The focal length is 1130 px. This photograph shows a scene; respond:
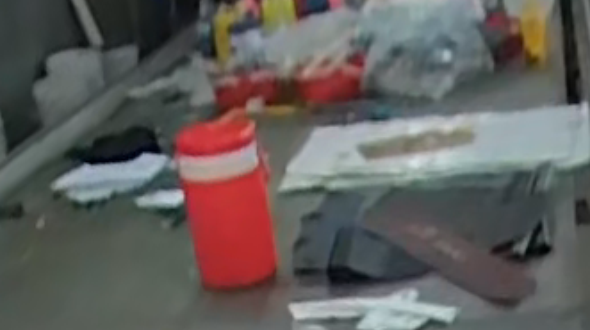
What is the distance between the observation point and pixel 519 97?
2512mm

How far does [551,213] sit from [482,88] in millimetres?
675

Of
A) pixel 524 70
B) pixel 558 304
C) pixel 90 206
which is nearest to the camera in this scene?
pixel 558 304

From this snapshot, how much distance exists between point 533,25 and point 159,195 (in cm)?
111.0

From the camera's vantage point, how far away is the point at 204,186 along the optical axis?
70.32 inches

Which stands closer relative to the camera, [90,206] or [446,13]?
[90,206]

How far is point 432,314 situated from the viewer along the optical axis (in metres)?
1.535

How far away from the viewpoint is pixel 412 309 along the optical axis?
60.71 inches

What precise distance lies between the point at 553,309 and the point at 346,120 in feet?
2.839

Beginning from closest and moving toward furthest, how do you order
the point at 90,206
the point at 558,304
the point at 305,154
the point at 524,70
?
1. the point at 558,304
2. the point at 305,154
3. the point at 90,206
4. the point at 524,70

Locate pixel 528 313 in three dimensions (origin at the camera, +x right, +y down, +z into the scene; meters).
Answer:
(0.313, 0.198, 1.501)

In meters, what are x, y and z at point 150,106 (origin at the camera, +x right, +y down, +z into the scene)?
(-0.331, -0.134, 2.611)

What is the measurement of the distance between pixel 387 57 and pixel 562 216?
2.613ft

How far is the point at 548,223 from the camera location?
5.660 feet

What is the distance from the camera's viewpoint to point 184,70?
2611 mm

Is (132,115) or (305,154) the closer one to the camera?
(305,154)

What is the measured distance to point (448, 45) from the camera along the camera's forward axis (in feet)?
8.313

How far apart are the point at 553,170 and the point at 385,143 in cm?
36.9

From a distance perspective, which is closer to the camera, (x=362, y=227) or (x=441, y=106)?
(x=362, y=227)

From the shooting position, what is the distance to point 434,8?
2572 millimetres

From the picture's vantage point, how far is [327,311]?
1561mm

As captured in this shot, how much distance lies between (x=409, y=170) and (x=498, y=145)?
173 mm

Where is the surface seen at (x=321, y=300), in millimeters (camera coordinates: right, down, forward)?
(38, 190, 1582)
